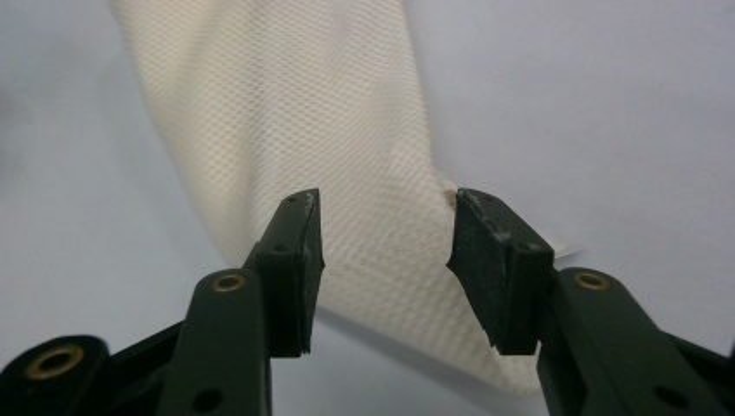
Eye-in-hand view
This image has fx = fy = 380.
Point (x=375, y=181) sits 18 cm from the camera.
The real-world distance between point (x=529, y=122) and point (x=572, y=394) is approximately 15 cm.
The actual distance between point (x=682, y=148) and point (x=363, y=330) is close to 16 cm.
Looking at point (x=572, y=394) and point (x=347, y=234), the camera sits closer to point (x=572, y=394).
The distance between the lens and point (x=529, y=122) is 18 cm.
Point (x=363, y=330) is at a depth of 16 cm.
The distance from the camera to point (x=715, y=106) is 16 cm.
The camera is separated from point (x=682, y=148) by 16 cm.
